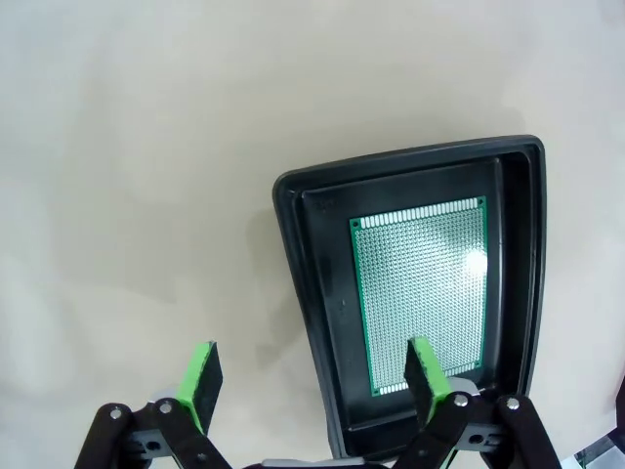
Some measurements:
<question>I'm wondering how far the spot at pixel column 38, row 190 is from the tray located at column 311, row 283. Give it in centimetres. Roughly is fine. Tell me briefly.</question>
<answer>Around 17 centimeters, point to point.</answer>
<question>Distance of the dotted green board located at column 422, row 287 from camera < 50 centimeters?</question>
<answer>yes</answer>
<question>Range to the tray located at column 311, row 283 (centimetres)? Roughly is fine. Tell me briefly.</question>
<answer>Looks like 16 centimeters.</answer>
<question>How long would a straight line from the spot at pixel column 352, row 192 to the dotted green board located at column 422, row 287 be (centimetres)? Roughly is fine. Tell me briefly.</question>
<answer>~7 centimeters</answer>
